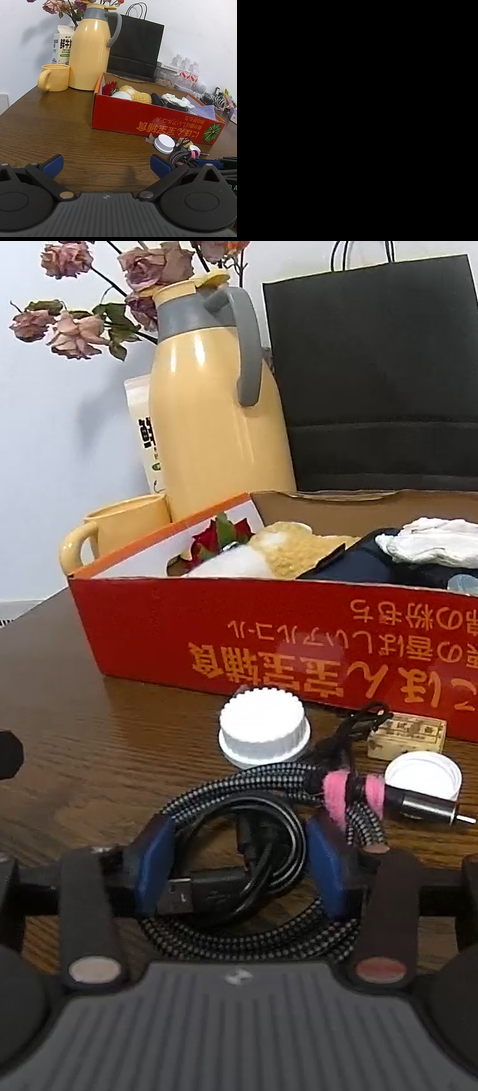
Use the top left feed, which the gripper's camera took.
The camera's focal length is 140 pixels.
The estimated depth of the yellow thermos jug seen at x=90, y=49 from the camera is 0.385m.
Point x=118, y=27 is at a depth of 0.359m.
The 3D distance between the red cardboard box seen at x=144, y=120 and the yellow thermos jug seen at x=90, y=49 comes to 0.291m.
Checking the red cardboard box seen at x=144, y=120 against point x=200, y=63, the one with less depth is the red cardboard box seen at x=144, y=120.
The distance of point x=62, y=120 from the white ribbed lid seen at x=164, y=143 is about 0.205m.
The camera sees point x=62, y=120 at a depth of 0.266m.
